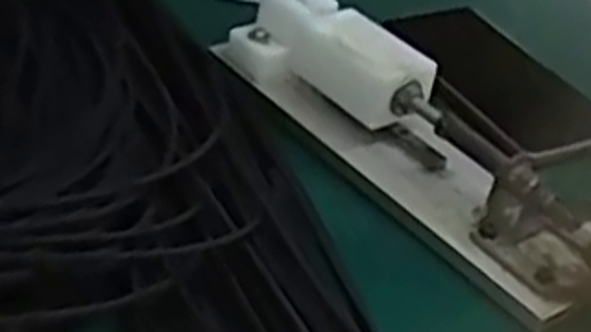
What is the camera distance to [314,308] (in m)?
0.449

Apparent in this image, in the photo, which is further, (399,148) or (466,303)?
(399,148)

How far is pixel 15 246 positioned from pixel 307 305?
126 mm

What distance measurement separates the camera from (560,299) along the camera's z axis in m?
0.488

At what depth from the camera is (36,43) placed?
58.4cm

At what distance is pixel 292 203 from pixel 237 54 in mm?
132

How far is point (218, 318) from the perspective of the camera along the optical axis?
0.428 metres

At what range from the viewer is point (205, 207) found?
19.26 inches

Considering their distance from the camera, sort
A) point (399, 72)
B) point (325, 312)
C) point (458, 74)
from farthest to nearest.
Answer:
1. point (458, 74)
2. point (399, 72)
3. point (325, 312)

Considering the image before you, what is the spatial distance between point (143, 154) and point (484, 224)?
168mm

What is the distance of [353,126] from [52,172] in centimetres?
18.7

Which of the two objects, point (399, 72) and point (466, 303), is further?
point (399, 72)

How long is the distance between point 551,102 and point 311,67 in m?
0.262

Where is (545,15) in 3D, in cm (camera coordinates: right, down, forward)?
(28.1, -16.9, 120.0)

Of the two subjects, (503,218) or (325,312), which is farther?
(503,218)

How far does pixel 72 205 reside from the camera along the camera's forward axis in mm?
430

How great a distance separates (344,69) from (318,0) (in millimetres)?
52

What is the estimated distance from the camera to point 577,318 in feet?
1.575

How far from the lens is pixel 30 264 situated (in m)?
0.396

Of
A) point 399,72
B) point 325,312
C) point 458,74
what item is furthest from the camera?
point 458,74

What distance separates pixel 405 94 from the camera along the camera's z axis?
0.554 meters

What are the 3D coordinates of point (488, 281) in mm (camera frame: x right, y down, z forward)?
(90, 53, 502)

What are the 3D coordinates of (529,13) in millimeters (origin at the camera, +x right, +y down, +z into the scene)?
(260, -170, 1190)
